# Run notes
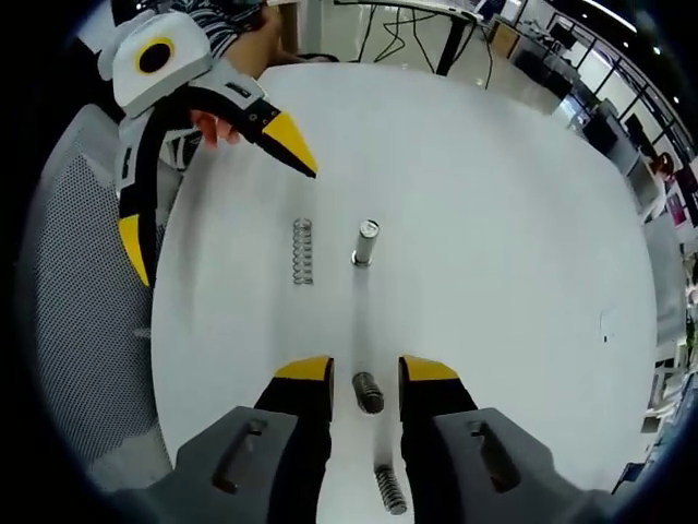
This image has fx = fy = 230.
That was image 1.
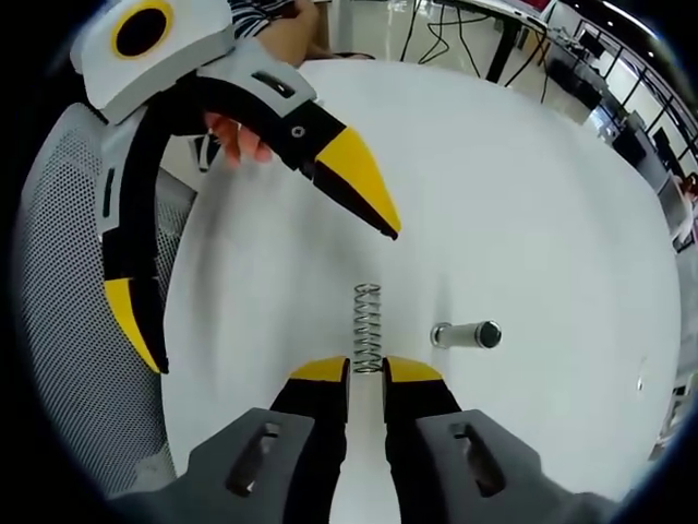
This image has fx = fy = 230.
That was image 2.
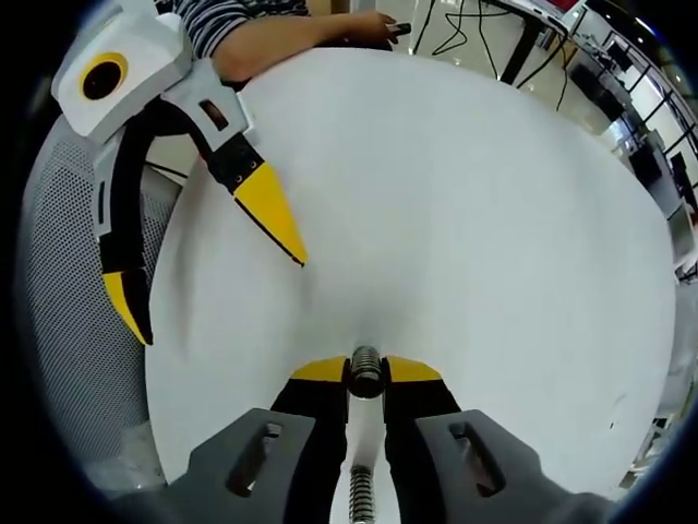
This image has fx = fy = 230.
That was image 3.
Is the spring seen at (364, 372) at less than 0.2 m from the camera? Yes
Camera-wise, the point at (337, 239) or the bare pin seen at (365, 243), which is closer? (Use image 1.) bare pin seen at (365, 243)
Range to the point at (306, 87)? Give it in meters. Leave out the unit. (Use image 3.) 0.199
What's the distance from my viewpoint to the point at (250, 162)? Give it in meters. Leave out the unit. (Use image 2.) 0.181
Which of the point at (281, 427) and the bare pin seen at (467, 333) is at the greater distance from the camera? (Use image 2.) bare pin seen at (467, 333)
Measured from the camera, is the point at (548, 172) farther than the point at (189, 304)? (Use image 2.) Yes
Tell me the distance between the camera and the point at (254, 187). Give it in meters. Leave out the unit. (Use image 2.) 0.169
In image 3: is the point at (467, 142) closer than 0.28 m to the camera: Yes
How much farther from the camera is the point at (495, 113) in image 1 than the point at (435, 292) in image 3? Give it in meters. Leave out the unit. 0.144
